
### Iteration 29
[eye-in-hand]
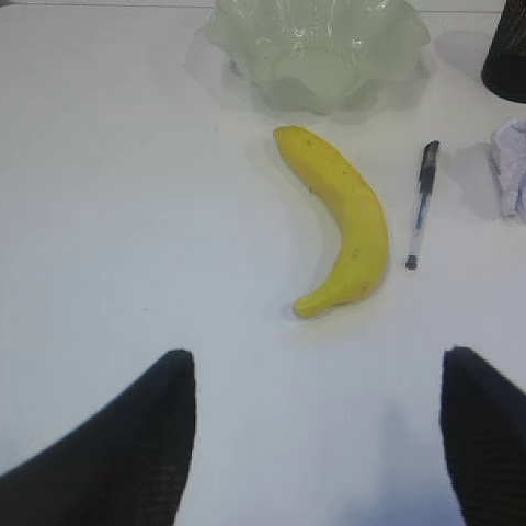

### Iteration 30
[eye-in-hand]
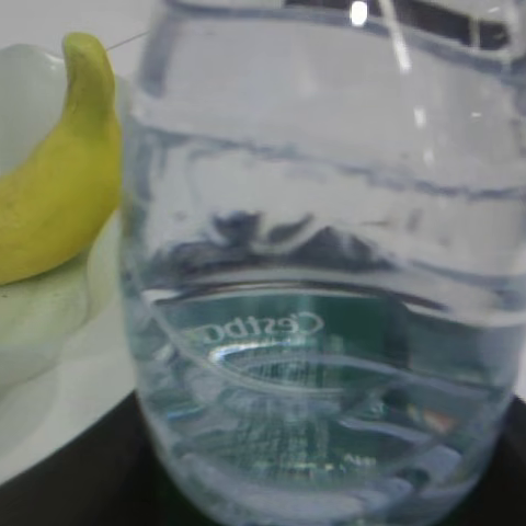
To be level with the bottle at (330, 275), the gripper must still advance 0.08 m.
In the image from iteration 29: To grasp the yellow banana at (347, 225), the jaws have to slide right.
